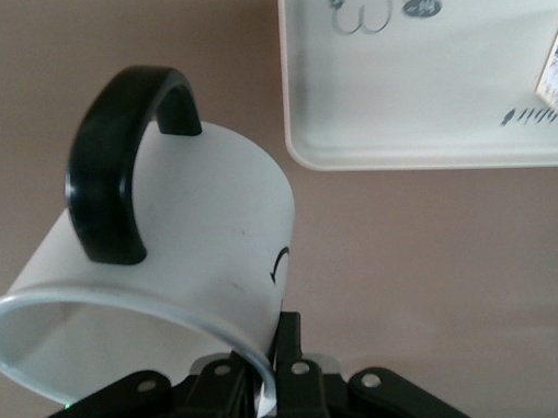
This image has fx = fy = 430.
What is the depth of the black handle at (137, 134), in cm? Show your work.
True size ≈ 5.3 cm
Opposite edges: (85, 250), (168, 68)
Size in pixels = sqrt((168 - 85)^2 + (250 - 68)^2) = 200 px
Depth = focal length * true size / size in pixels = 430 * 5.3 / 200 = 11.4 cm
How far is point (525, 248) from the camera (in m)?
0.468
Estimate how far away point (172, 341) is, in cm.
18.4
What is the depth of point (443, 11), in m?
0.307
